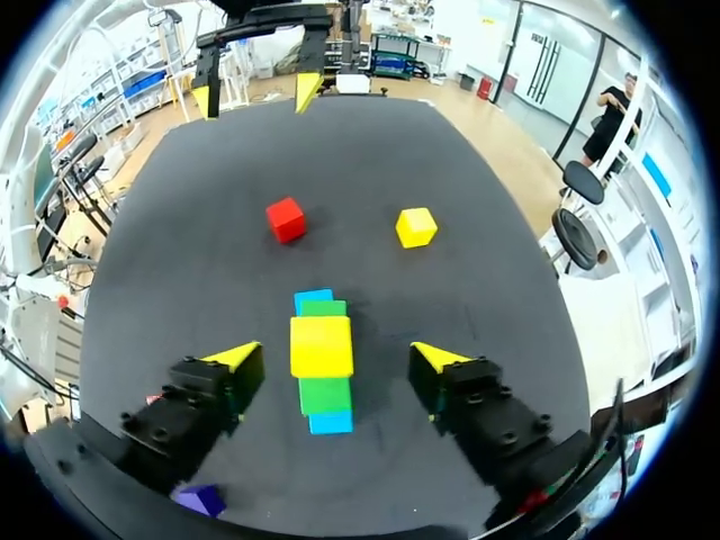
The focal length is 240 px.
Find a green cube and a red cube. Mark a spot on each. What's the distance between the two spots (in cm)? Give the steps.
Green cube: at (321, 394), depth ~ 12.5 cm
Red cube: at (286, 218), depth ~ 22.8 cm
Offset across the image ~ 12.9 cm
Depth offset = 22.8 - 12.5 = 10.3 cm
Distance = sqrt(offset across the image**2 + depth offset**2) = sqrt(12.9**2 + 10.3**2) = 16.5 cm
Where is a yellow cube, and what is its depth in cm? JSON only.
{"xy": [416, 227], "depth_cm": 23.1}
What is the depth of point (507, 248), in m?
0.263
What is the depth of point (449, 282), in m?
0.234
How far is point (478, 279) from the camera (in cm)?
23.7
